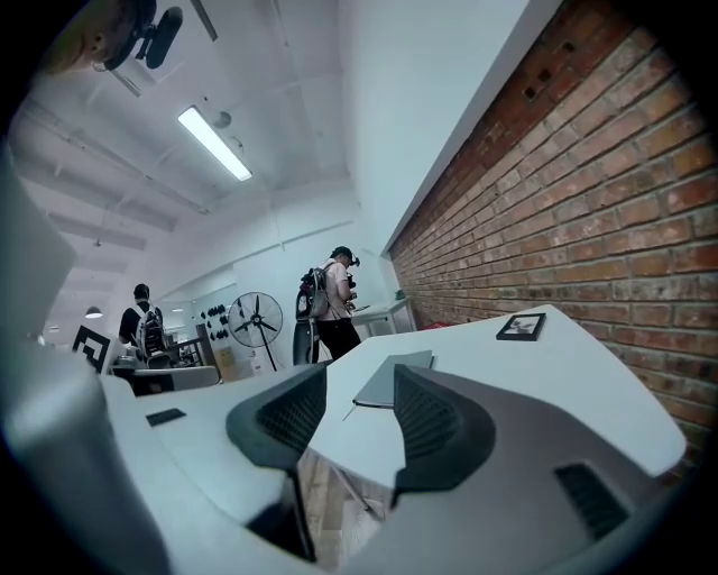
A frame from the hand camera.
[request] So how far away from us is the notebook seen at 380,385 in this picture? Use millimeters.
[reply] 363
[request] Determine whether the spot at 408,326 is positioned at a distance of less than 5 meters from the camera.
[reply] yes
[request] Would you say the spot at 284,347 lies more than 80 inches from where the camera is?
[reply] yes
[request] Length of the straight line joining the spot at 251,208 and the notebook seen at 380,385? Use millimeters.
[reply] 3376
